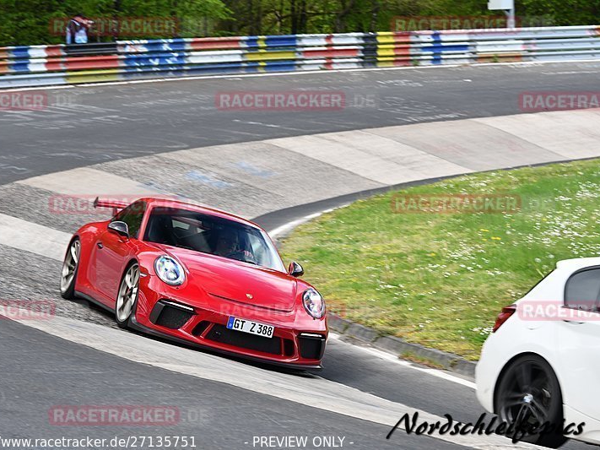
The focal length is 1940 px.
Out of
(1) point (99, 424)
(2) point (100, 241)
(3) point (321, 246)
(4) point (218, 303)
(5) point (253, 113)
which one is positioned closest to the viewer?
(1) point (99, 424)

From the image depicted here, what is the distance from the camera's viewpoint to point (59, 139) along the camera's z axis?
39.3 metres

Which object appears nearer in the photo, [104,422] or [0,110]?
[104,422]

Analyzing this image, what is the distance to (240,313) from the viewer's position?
54.0 ft

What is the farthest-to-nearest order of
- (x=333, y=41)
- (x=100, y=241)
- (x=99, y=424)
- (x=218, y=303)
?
(x=333, y=41) → (x=100, y=241) → (x=218, y=303) → (x=99, y=424)

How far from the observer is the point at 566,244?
2744cm

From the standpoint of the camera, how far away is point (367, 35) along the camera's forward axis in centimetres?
6035

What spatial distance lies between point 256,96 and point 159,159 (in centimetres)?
1385

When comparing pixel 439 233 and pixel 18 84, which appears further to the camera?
pixel 18 84

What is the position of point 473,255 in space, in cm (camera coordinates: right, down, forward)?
(240, 42, 2677)

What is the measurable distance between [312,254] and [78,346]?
515 inches

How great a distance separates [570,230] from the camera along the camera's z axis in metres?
29.2

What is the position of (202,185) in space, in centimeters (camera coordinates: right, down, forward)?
(-180, -73, 3562)

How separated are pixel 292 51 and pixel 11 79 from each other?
11.9 m

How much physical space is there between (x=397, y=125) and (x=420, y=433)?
3542 centimetres

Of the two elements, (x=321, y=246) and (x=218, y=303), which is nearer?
(x=218, y=303)

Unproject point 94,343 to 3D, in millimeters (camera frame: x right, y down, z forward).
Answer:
(-1583, 908, 14929)

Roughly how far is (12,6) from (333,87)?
2007cm

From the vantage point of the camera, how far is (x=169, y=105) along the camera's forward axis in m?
47.7

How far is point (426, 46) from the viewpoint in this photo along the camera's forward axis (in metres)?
62.2

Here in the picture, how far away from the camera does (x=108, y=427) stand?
10.9 meters

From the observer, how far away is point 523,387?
529 inches

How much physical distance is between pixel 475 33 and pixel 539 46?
2.74 metres
